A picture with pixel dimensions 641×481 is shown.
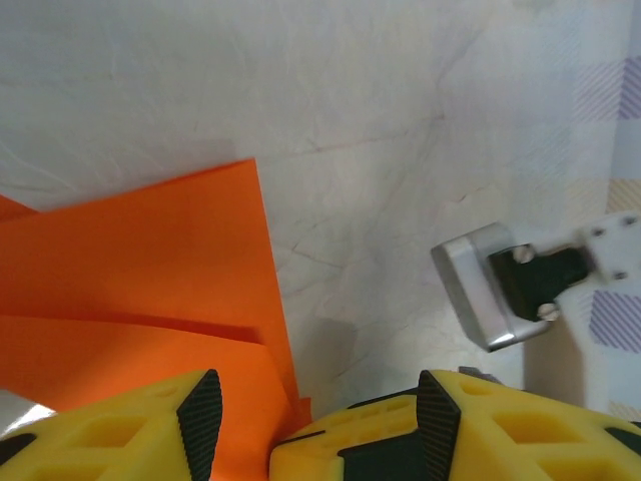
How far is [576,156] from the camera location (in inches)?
16.26

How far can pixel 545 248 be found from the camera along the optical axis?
12.3cm

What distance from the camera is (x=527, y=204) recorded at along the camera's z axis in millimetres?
323

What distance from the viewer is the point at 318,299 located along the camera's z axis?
0.533 ft

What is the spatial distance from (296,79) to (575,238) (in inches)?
4.15

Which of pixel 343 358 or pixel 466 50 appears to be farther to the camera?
pixel 466 50

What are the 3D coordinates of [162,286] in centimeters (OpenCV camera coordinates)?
(-4.4, 1.3, 11.4)

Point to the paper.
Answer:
(141,272)

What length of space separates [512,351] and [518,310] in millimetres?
256

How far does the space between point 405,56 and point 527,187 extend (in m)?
0.19

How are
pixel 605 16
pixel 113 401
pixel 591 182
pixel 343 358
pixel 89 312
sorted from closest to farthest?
pixel 113 401
pixel 89 312
pixel 343 358
pixel 605 16
pixel 591 182

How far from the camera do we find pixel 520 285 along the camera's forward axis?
0.402 feet

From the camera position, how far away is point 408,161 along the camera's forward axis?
19.5 centimetres

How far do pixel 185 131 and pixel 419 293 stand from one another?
0.15 m

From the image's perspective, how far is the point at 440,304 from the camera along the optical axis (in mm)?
237

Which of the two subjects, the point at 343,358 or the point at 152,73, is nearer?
the point at 152,73

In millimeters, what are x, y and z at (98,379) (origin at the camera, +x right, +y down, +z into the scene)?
(-57, 37, 104)

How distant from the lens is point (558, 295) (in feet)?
0.40
